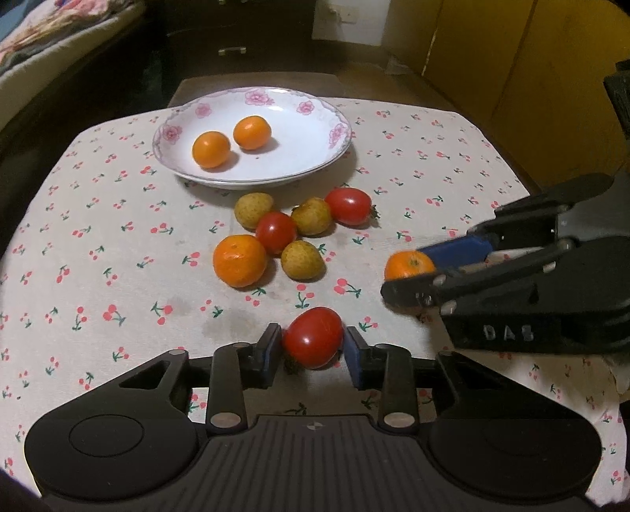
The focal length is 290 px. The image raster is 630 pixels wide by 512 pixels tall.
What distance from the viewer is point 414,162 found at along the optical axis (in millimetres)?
289

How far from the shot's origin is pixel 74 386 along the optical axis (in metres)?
0.128

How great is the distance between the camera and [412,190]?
263 millimetres

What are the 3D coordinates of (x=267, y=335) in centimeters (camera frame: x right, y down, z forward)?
(-2.2, 3.2, 13.3)

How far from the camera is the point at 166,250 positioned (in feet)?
0.640

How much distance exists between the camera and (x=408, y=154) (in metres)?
0.298

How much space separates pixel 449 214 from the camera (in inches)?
9.85

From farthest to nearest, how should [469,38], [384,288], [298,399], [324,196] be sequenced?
[469,38] → [324,196] → [384,288] → [298,399]

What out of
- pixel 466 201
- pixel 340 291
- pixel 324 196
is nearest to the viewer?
pixel 340 291

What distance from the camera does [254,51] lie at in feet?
2.641

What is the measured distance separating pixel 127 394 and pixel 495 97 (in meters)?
0.982

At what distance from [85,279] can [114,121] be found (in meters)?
0.266

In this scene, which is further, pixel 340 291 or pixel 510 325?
pixel 340 291

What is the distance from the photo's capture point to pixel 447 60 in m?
0.776

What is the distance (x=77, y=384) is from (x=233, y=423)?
152mm

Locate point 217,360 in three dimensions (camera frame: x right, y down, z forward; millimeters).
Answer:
(-33, 32, 92)

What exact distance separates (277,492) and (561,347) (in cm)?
9.0

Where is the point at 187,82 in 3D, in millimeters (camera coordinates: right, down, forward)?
(-218, -315, 401)

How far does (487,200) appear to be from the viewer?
27.0 cm

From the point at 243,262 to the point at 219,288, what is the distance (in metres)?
0.029

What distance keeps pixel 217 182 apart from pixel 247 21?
0.913 meters

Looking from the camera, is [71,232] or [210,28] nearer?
[71,232]
